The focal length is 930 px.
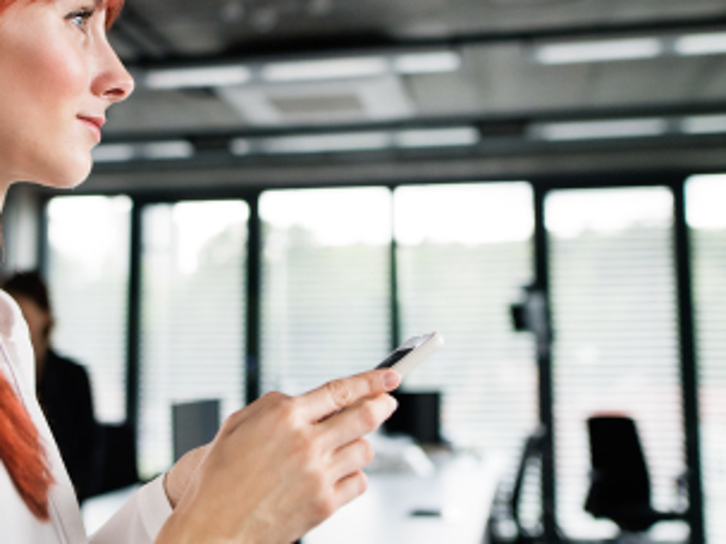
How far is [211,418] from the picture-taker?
3704mm

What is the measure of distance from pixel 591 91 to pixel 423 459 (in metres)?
3.06

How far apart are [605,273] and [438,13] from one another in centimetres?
354

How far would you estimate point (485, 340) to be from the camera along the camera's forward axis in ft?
27.0

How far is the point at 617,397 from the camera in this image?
26.4 feet

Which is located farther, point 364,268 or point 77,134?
point 364,268

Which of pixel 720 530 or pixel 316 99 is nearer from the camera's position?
pixel 316 99

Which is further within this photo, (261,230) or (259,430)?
(261,230)

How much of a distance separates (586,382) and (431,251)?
1.69 m

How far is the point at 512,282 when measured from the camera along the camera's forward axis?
27.1ft

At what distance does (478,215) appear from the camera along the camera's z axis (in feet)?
27.7

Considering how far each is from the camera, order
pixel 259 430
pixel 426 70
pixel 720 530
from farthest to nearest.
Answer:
pixel 720 530, pixel 426 70, pixel 259 430

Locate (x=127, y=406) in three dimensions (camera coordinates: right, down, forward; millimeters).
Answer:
(-2207, 1264, 8660)

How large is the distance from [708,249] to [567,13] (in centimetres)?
342

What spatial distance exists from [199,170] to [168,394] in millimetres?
2131

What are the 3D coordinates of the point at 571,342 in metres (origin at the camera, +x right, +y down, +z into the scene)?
(1.72, 0.57, 8.12)

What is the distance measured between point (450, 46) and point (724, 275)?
3.88 metres

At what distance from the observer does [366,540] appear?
3238mm

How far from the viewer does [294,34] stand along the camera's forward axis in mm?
5636

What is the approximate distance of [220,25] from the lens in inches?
211

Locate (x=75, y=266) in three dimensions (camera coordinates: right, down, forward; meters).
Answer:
(-2.82, -0.05, 8.92)

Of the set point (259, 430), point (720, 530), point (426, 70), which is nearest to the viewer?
point (259, 430)

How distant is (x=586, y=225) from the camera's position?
8.28 m
